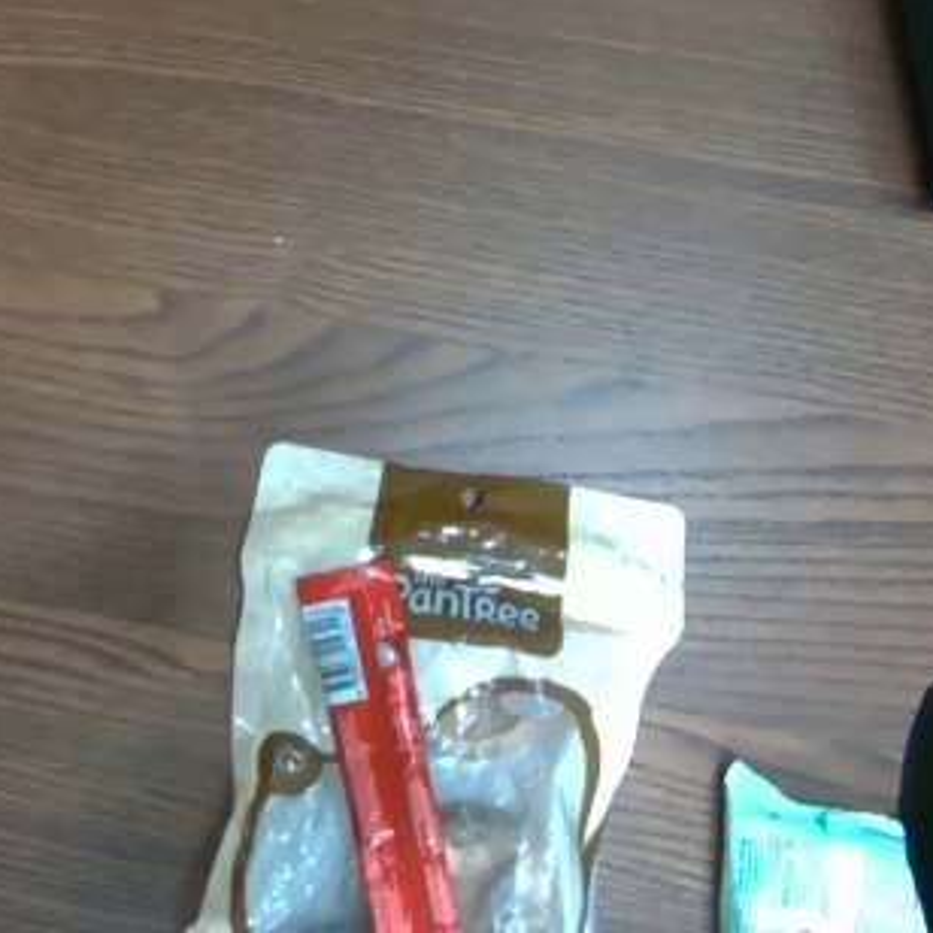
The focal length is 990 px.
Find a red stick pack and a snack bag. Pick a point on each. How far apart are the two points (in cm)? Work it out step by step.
Red stick pack: at (352, 601), depth ≈ 32.5 cm
Snack bag: at (540, 564), depth ≈ 34.2 cm
Offset across the image ≈ 6.5 cm
Depth offset = 34.2 - 32.5 = 1.7 cm
Total distance = √(offset across the image² + depth offset²) = √(6.5² + 1.7²) = 6.7 cm
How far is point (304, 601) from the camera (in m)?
0.328
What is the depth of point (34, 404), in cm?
36.8
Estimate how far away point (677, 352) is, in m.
0.375
